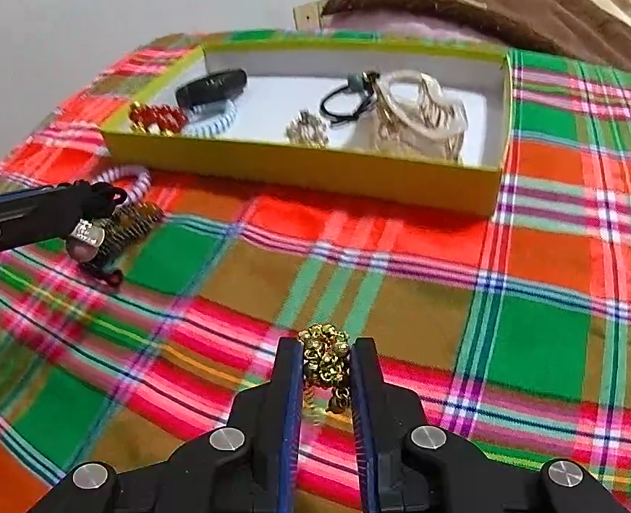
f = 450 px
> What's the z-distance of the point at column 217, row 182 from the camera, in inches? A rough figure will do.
About 11 in
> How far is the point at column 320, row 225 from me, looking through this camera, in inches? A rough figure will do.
About 9 in
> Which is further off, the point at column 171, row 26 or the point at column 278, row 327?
The point at column 171, row 26
